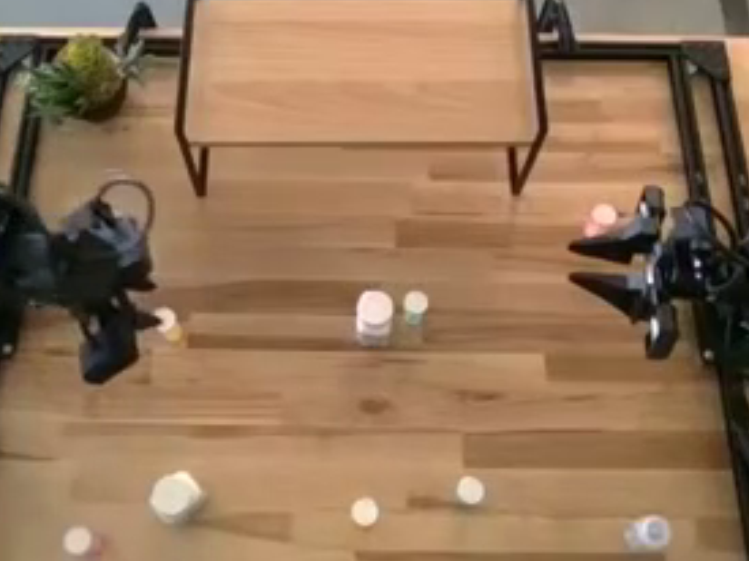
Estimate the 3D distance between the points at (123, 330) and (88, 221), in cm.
13.1
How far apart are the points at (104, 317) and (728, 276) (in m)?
0.612
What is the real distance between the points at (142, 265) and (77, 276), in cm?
9.9
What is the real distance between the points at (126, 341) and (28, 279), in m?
0.120
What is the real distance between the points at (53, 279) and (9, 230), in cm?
6.4
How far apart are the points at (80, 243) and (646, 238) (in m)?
0.553
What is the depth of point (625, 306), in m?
0.869
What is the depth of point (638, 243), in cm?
89.3
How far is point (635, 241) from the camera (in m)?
0.884
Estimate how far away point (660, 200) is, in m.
0.892
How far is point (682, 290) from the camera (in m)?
0.852
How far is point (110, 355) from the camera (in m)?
0.819
